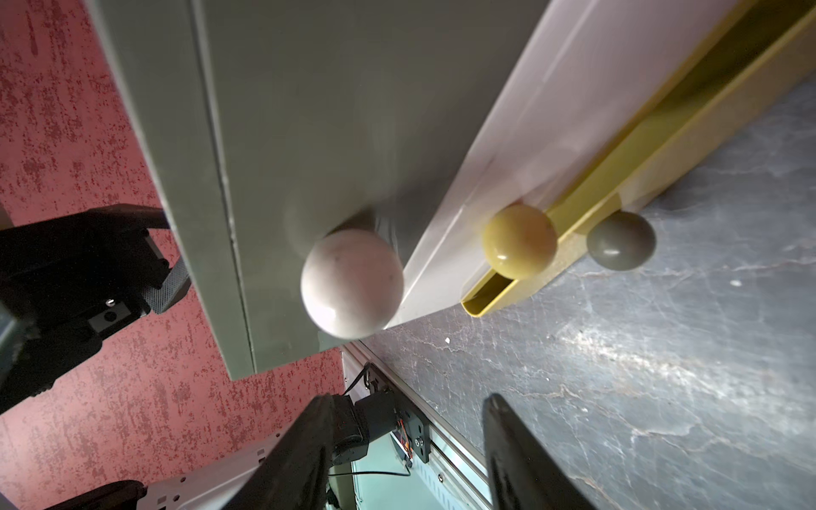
Q: The grey knob at (x=621, y=241) to the white knob at (x=351, y=283), how far? [cm] Roughly is fine. Answer in JSON.
A: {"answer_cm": 14}
Q: What's the white knob at (x=351, y=283)'s width? [cm] Roughly is fine. Answer in JSON.
A: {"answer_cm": 3}
Q: Estimate, in the real 3D scene, the distance from the yellow drawer at (x=587, y=212) to the yellow knob at (x=519, y=241). [cm] Roughly is fine. Answer in JSON.
A: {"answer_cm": 5}
Q: Out of the white knob at (x=351, y=283) and the yellow knob at (x=519, y=241), which one is the farther away? Answer in JSON.
A: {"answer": "yellow knob"}
